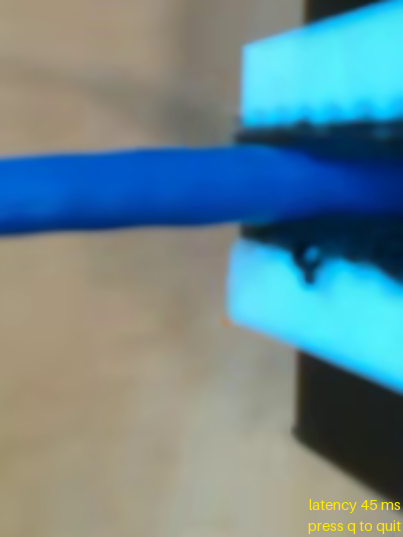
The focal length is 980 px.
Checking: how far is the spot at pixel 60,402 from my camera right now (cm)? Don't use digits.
twenty-six centimetres
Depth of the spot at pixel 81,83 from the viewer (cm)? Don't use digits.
twenty-five centimetres
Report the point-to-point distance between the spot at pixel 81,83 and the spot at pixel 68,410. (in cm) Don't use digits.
eight centimetres
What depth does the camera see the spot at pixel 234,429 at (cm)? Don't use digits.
twenty-nine centimetres
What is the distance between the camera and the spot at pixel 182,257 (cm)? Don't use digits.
twenty-seven centimetres
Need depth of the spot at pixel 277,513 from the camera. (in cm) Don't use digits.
thirty-one centimetres
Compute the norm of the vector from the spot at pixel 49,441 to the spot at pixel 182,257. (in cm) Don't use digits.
six centimetres
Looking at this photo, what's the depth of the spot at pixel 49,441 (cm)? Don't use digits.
twenty-six centimetres
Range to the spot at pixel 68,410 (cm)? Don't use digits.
twenty-six centimetres
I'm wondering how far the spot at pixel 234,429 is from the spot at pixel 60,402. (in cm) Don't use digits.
six centimetres
